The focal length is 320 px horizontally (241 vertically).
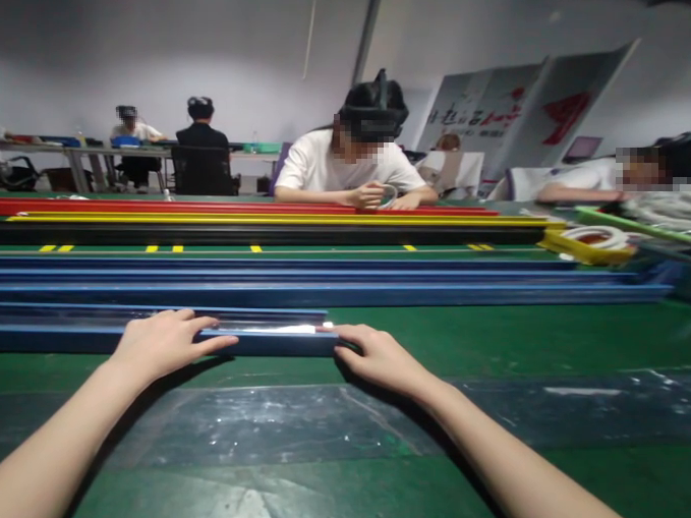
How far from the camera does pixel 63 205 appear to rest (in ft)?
2.32

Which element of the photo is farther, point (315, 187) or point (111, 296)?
point (315, 187)

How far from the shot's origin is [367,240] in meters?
0.85

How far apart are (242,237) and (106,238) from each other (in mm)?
313

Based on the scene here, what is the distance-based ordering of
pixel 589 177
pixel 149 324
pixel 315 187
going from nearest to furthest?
pixel 149 324 → pixel 315 187 → pixel 589 177

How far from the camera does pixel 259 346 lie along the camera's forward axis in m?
0.36

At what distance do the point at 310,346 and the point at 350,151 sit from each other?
3.594ft

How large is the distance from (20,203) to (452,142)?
12.451ft

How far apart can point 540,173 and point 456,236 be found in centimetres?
192.8

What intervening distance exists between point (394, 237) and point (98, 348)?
0.73 meters

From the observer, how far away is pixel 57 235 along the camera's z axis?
596mm

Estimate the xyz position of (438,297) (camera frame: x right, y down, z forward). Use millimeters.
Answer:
(142, 83, 568)

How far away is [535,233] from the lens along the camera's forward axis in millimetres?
1083

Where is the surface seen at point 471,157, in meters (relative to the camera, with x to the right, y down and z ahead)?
(1.277, -1.422, 4.067)

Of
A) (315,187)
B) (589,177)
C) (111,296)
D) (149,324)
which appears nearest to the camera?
(149,324)

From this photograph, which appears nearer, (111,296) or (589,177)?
(111,296)

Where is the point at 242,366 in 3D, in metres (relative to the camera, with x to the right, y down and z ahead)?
(-0.114, 0.163, 0.342)

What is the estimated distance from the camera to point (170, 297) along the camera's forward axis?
39.6 cm

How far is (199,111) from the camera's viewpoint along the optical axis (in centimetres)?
275.0

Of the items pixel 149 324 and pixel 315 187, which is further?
pixel 315 187

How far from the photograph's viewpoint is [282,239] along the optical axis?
76.2 centimetres

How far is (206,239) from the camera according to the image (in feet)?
2.31

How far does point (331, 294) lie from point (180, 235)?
439 millimetres
